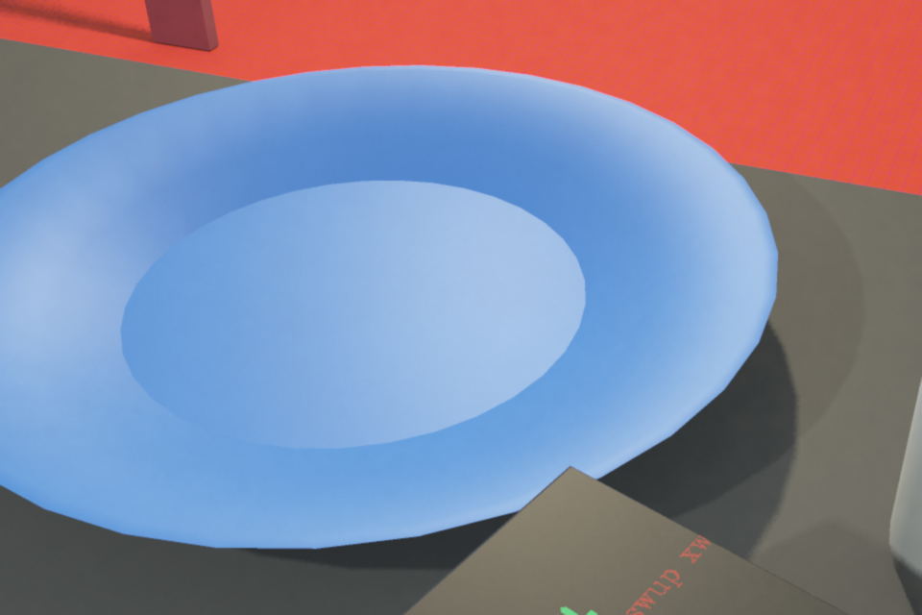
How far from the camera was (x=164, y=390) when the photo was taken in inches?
9.75

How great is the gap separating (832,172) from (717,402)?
1847 mm

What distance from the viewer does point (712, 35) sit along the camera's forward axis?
8.126 feet

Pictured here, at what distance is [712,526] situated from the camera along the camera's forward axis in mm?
214

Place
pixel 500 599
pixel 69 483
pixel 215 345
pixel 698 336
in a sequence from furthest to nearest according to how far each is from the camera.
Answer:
pixel 215 345
pixel 698 336
pixel 69 483
pixel 500 599

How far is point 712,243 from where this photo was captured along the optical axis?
0.262m

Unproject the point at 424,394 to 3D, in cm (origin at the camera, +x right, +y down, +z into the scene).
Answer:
(-0.8, 1.8, 24.2)

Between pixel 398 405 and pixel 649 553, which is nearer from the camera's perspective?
pixel 649 553

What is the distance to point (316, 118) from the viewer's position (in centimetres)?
32.9

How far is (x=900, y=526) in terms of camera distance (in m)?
0.200

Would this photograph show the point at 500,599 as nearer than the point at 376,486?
Yes

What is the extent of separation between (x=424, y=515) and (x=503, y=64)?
7.476 ft

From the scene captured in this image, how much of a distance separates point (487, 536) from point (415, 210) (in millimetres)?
111

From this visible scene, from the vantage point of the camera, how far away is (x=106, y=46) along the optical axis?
2601mm

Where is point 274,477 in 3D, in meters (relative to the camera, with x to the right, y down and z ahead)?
(-0.034, 0.031, 0.215)

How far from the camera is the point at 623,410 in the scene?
218mm

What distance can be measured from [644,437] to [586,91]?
140mm
